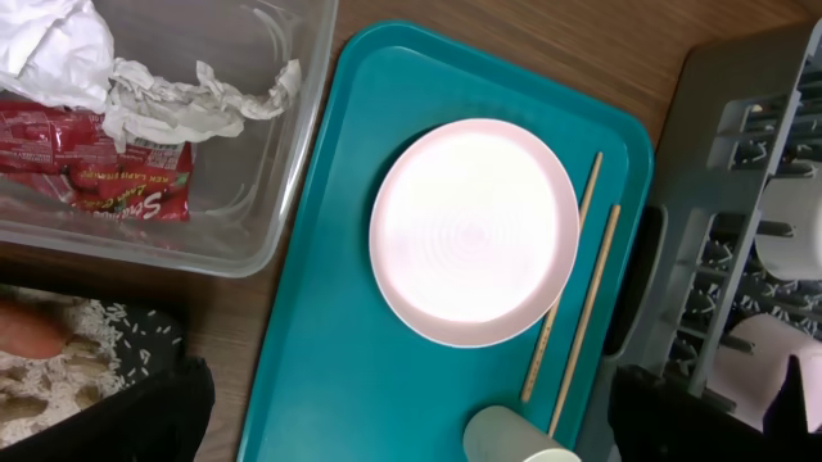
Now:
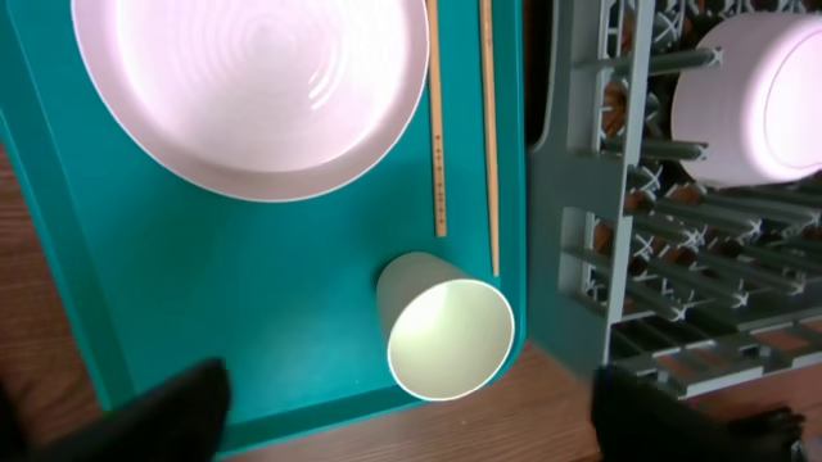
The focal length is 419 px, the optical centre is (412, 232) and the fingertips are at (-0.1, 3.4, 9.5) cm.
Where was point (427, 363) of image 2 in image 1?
out of view
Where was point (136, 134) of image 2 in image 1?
[379, 274]
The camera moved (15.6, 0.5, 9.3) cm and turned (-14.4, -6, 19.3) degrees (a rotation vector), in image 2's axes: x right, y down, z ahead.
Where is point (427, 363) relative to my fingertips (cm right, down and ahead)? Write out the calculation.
In image 1: out of view, so can't triangulate
Estimated depth ≈ 26.5 cm
Right of the camera = (x − centre x) × depth / focal length = (427 − 412) × 26.5 / 419 = 0.9 cm
Down from the camera = (y − centre y) × depth / focal length = (363 − 232) × 26.5 / 419 = 8.3 cm
Offset = (right, down, depth) − fingertips = (0.9, 8.3, 26.5) − (-0.1, 3.4, 9.5) = (1.0, 4.9, 17.0) cm
Between the fingers? no
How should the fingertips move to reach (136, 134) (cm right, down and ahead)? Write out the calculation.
In image 1: (379, 274)
Lens distortion: small
With the camera's turn undone = (379, 274) rotated by (14.4, 6, -19.3) degrees = (420, 171)
Shift in x = 420 − 136 = 284 px
Pixels from centre = 420 − 412 = 8 px
Depth = (focal length × move right − pixels from centre × move ahead) / shift = (419 × 15.6 − 8 × 9.3) / 284 = (6536.4 − 74.4) / 284 = 6462 / 284 = 22.8 cm
Right of the camera ≈ -15.2 cm
Down from the camera ≈ -5.4 cm
Offset = (right, down, depth) − fingertips = (-15.2, -5.4, 22.8) − (-0.1, 3.4, 9.5) = (-15.1, -8.8, 13.3) cm
Between the fingers? no
